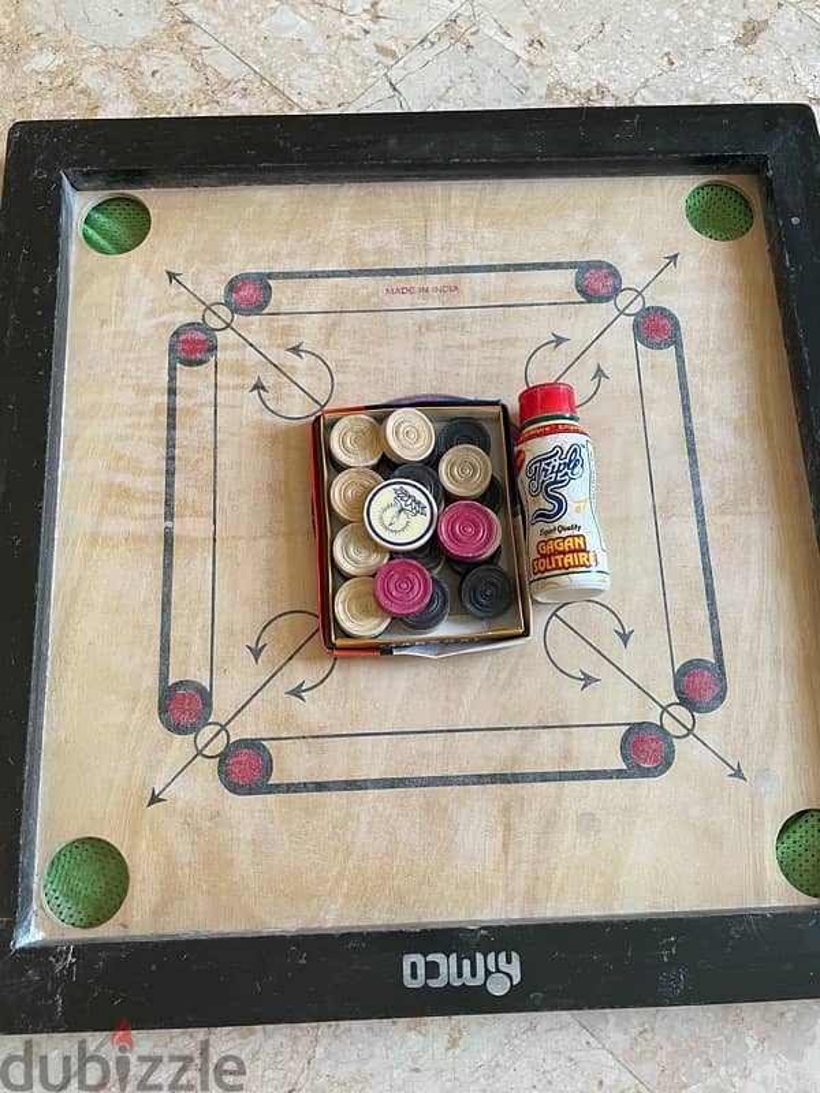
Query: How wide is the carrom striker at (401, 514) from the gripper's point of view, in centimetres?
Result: Around 4.1 cm, I'd say.
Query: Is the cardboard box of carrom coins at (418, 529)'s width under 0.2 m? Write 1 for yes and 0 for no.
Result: 1
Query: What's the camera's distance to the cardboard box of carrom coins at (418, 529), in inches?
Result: Approximately 33.7 in.
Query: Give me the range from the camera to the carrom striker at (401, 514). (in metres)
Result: 0.857 m or so.
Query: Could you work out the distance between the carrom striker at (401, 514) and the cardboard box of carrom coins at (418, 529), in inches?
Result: Somewhere around 0.5 in.
